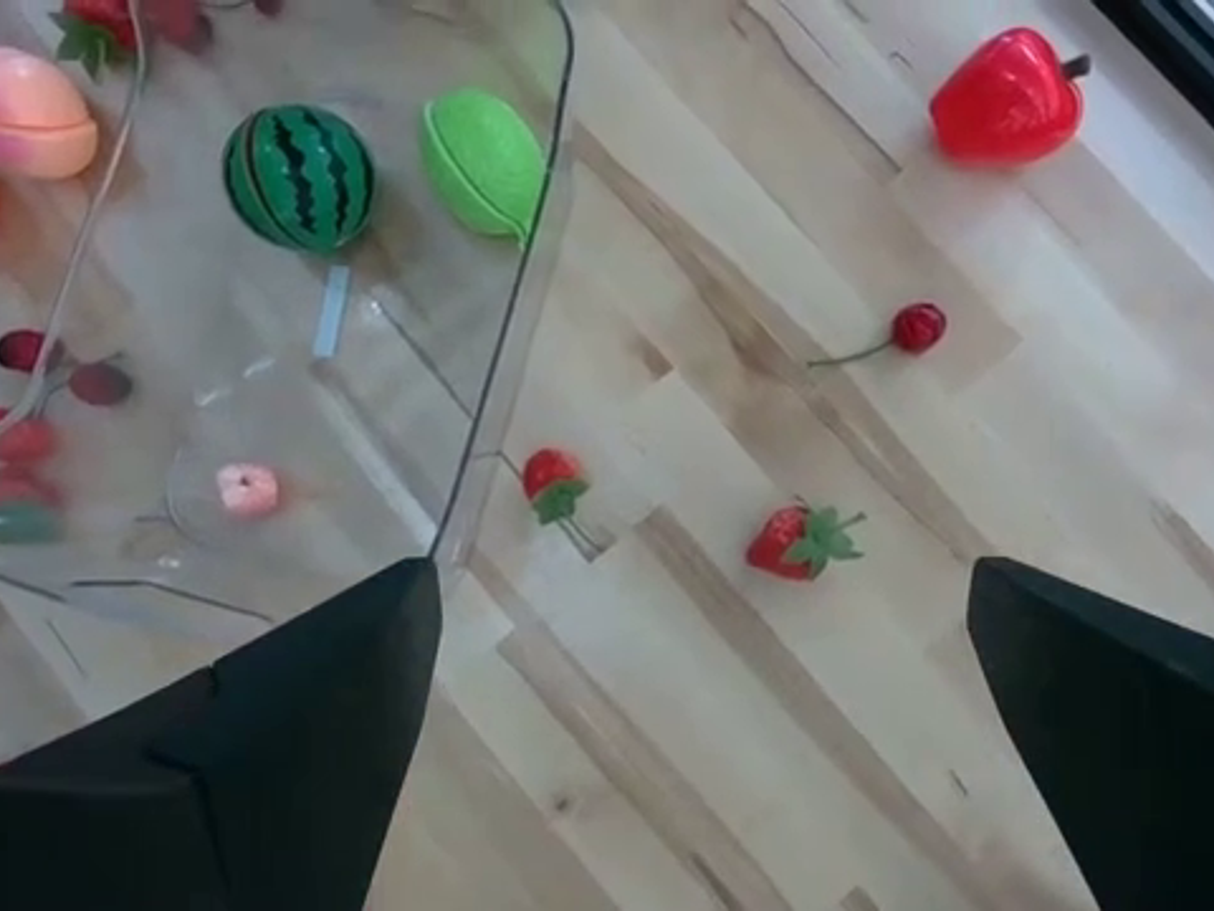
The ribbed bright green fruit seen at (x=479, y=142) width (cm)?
About 5.2 cm

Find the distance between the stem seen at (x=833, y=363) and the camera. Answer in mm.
About 382 mm

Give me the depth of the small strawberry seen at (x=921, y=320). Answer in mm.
About 366 mm

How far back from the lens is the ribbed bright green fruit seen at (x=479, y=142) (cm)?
About 35.1 cm

